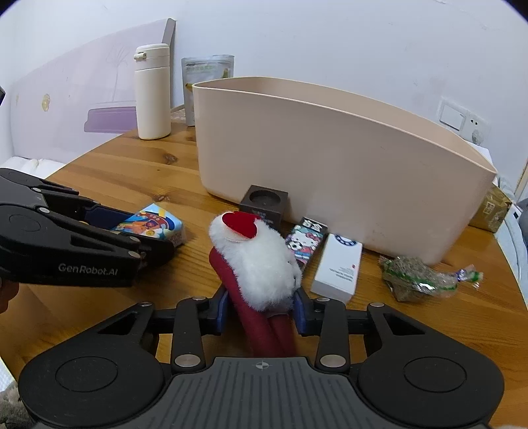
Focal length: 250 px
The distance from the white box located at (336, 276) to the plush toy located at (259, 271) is 8.3 cm.
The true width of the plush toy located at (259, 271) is 3.7 cm.
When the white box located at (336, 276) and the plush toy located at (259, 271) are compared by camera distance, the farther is the white box.
